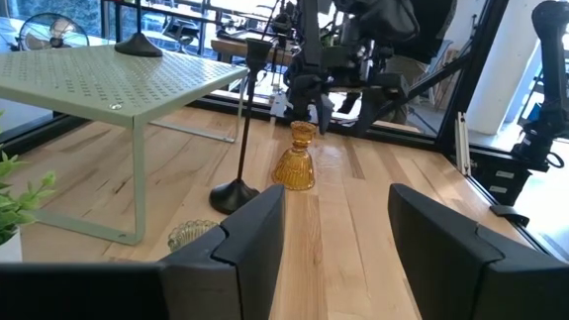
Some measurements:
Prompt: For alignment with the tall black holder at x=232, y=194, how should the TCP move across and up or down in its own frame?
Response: 115 mm to the left and 152 mm down

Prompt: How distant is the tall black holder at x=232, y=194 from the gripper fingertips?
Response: about 341 mm

